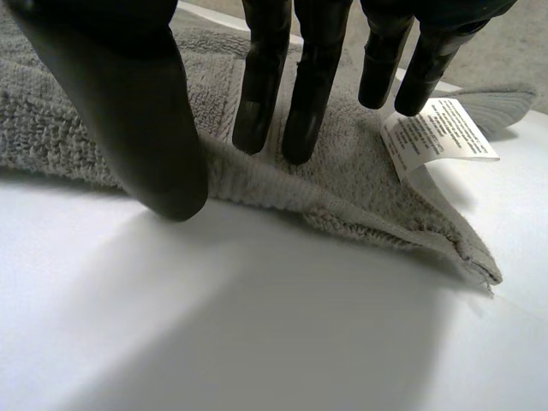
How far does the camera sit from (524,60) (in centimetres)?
50.2

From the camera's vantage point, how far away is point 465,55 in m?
0.543

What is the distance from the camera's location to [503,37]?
0.508m

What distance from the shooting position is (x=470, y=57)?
21.28 inches

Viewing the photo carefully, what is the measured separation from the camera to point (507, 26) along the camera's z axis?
1.642 feet

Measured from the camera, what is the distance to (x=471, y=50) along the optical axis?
537mm

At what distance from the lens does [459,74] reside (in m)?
0.556

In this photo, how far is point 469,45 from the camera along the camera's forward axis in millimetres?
535
